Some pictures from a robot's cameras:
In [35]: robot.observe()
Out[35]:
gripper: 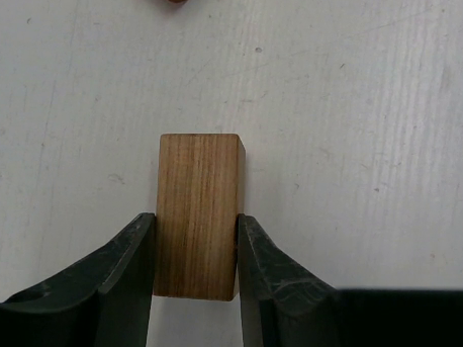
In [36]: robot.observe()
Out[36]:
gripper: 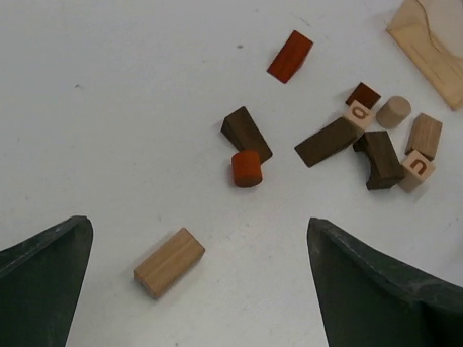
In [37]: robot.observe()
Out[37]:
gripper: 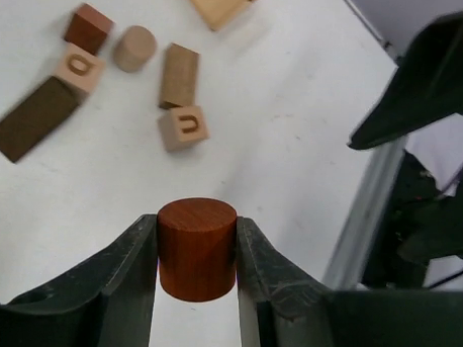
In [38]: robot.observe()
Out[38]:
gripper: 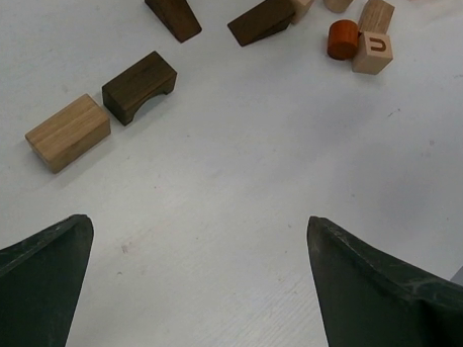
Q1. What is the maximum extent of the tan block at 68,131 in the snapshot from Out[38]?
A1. about 62 millimetres

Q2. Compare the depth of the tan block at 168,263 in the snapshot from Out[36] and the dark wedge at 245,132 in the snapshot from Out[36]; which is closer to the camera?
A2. the tan block

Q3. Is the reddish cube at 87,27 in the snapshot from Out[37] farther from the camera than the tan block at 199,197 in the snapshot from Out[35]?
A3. yes

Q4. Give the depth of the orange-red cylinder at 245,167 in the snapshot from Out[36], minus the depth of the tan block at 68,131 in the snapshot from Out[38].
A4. 87 millimetres

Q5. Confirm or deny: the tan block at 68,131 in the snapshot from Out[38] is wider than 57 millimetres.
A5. no

